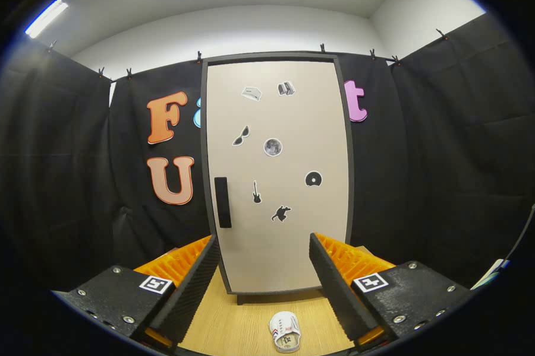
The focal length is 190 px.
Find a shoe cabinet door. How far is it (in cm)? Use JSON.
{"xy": [277, 172], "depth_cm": 48.1}
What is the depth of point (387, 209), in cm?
101.7
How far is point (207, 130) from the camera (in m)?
0.49
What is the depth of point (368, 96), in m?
1.04
